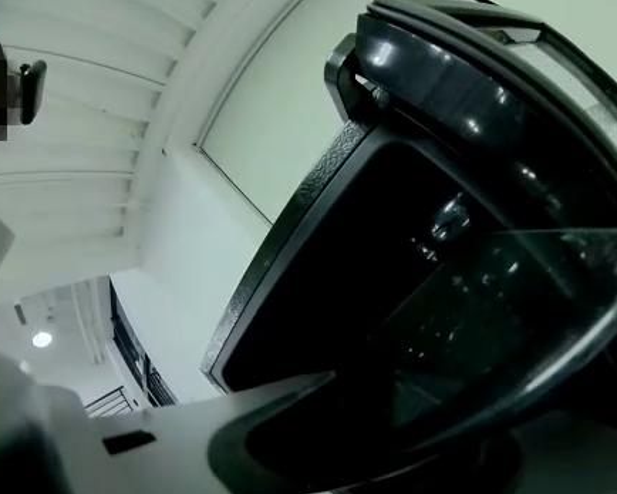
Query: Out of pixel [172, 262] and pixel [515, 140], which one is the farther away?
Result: Pixel [172, 262].
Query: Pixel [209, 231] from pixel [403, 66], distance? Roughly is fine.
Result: 130cm.
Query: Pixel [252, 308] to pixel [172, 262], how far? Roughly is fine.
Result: 162cm.
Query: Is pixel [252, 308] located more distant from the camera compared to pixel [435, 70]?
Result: Yes.
